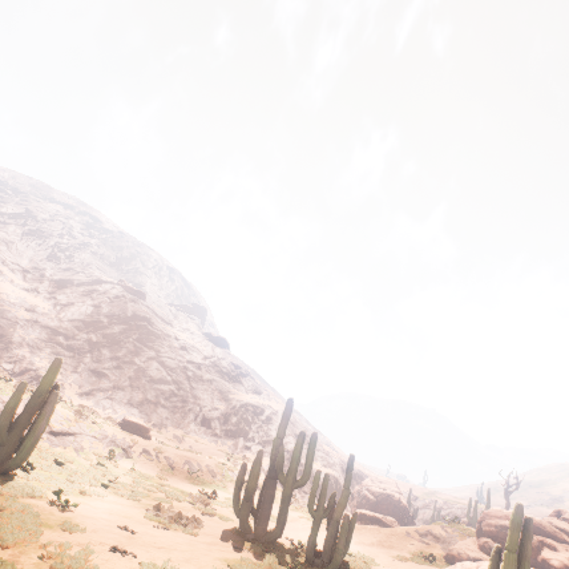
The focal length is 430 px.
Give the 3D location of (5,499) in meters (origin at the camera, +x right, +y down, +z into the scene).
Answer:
(-6.85, 5.36, 10.37)

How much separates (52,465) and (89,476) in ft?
5.43

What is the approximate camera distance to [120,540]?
10339mm

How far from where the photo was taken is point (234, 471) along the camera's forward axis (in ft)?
97.3

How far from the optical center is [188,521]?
566 inches

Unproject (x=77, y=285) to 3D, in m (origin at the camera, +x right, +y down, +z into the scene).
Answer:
(-29.96, 0.59, 64.13)

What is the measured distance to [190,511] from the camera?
18.2 meters

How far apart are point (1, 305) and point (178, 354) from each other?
19230 mm

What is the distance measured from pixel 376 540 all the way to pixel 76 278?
59.5 metres

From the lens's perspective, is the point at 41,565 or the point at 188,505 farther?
the point at 188,505

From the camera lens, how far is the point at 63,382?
39941 mm

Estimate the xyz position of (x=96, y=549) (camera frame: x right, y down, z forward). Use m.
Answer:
(-4.10, 5.84, 8.96)

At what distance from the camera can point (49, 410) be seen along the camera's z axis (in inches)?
574

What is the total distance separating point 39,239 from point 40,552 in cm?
7392

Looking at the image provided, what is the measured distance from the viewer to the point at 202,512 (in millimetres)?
18639

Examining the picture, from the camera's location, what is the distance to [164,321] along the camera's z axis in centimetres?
6315

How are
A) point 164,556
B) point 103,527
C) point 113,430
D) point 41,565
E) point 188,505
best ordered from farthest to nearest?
1. point 113,430
2. point 188,505
3. point 103,527
4. point 164,556
5. point 41,565

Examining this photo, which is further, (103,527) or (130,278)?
(130,278)

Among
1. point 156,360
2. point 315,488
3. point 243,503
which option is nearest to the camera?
point 315,488

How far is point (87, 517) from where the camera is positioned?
37.8ft

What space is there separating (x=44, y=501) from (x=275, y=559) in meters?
7.10

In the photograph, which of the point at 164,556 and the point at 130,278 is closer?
the point at 164,556

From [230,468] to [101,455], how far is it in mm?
9753
